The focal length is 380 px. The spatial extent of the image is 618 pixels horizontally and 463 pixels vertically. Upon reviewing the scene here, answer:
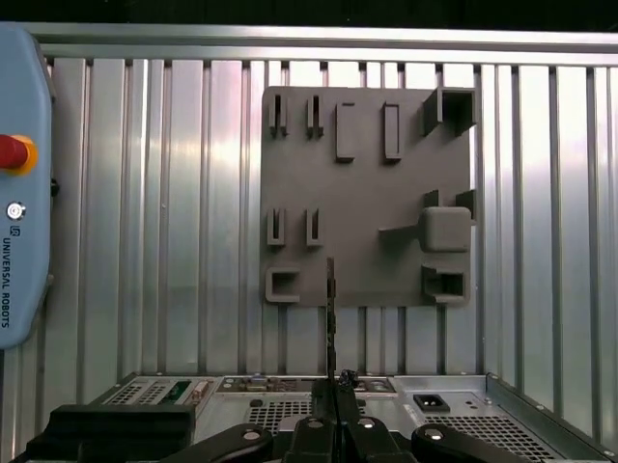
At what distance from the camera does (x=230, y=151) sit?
1.249ft

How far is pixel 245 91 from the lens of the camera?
1.265 feet

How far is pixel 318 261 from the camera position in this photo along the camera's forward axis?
37.5 cm

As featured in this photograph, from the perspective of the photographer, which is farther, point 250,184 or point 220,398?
point 250,184

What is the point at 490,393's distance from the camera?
1.171ft

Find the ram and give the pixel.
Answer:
(329, 308)

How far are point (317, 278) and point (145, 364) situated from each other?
0.617 feet

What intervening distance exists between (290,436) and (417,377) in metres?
0.292

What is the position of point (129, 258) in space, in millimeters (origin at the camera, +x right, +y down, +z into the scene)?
(-175, 21, 375)

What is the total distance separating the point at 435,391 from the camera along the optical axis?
36.5 centimetres

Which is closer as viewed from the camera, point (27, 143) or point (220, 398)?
point (220, 398)

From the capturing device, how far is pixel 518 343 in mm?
381

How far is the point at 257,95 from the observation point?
0.383m

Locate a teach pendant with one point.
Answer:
[20,175]

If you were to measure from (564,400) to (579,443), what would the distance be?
16.1 cm

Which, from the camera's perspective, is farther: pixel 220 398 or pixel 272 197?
pixel 272 197

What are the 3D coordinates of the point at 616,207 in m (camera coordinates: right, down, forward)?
(0.317, -0.030, 0.388)

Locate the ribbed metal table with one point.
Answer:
[146,242]

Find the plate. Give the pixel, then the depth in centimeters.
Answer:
(368,192), 37.6 centimeters

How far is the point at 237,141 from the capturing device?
38.1 centimetres

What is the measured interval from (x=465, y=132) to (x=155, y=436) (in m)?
0.370
